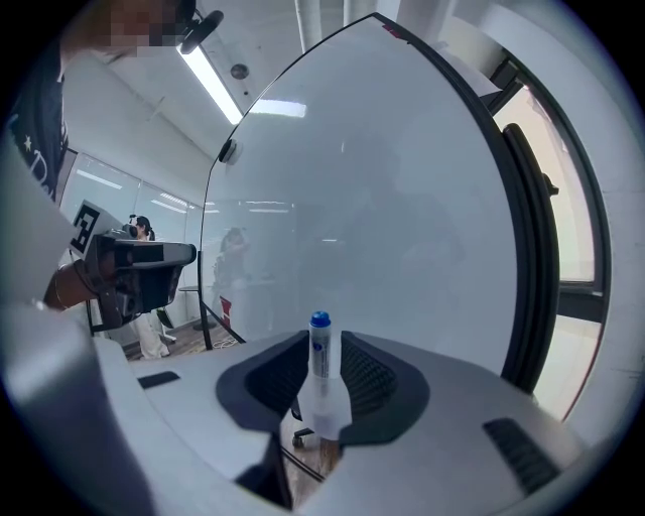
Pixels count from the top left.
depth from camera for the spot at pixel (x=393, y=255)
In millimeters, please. around 139mm
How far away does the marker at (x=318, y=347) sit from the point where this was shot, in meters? around 0.10m
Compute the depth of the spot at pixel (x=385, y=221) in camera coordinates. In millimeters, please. around 144mm
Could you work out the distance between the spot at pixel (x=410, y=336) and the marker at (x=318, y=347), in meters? around 0.09m
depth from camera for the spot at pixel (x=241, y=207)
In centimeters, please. around 37cm
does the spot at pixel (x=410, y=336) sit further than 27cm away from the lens no
